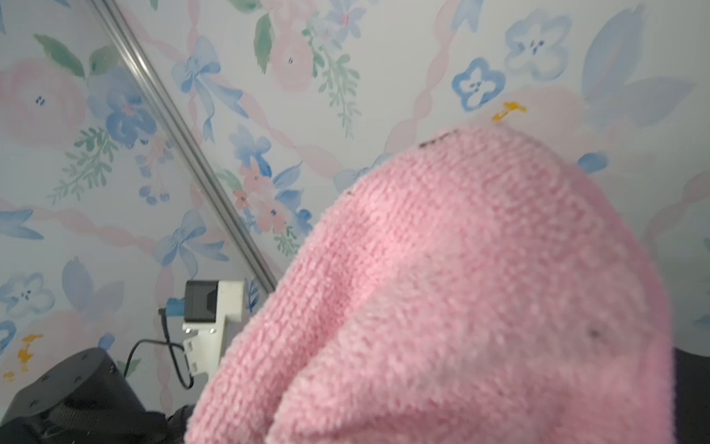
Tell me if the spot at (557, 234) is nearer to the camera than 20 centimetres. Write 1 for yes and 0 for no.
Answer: 1
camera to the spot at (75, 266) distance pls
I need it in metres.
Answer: 0.623 metres
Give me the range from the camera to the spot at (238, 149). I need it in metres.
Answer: 0.765 metres
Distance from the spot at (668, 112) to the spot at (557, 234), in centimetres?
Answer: 47.9 centimetres
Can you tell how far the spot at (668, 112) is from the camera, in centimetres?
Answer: 42.5 centimetres
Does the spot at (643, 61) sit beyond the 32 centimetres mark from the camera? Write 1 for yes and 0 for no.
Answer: 1
